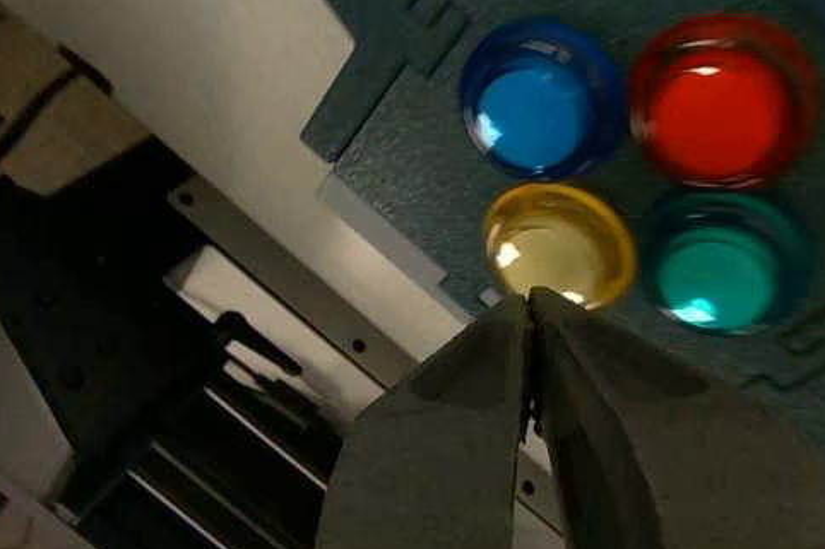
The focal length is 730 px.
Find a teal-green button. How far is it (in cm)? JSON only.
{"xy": [719, 264], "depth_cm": 13.8}
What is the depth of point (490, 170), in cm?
15.7
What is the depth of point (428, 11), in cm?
14.4
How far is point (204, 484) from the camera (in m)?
0.348
